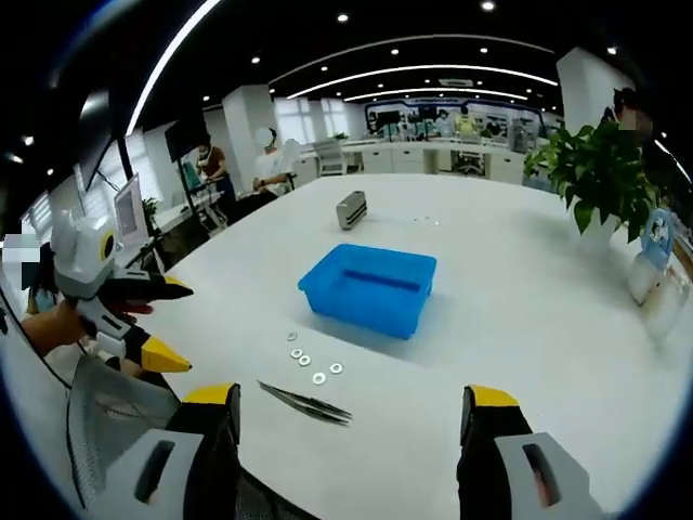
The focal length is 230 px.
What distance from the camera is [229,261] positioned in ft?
1.754

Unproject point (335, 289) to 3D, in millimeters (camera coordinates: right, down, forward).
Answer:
(-23, 24, 368)

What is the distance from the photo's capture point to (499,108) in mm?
3082

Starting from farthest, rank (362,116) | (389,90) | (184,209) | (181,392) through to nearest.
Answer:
(362,116) → (389,90) → (184,209) → (181,392)

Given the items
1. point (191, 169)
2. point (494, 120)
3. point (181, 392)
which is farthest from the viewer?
point (494, 120)

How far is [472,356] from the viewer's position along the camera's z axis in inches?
9.05

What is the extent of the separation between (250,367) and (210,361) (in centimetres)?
7.8

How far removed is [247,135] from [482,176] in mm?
3958

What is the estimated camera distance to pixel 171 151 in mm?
1296

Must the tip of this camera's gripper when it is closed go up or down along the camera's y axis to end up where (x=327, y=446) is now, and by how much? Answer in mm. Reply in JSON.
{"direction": "down", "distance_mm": 106}

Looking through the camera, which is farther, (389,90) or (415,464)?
(389,90)

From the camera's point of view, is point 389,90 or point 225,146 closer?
point 225,146

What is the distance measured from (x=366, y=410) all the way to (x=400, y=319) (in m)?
0.108

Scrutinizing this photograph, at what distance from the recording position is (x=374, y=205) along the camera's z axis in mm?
675

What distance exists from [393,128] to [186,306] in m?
4.902

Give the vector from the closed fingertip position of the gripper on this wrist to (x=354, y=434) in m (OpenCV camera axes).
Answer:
(0.001, 0.094, 0.059)

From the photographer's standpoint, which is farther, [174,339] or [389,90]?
[389,90]

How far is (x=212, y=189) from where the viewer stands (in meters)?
1.840

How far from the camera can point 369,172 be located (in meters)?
2.530

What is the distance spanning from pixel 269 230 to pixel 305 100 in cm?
530.6

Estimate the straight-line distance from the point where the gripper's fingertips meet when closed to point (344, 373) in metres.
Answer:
0.132

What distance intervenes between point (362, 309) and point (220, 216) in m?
2.245

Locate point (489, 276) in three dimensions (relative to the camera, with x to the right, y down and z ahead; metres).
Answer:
(0.236, 0.003, 0.333)

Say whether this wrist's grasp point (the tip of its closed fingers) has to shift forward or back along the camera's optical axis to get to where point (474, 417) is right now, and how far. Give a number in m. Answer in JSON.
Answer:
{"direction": "back", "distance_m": 0.029}

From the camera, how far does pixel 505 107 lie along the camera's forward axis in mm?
3001

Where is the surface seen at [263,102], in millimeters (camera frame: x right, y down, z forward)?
(-1400, -2815, 2745)

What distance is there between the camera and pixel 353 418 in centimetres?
19.9
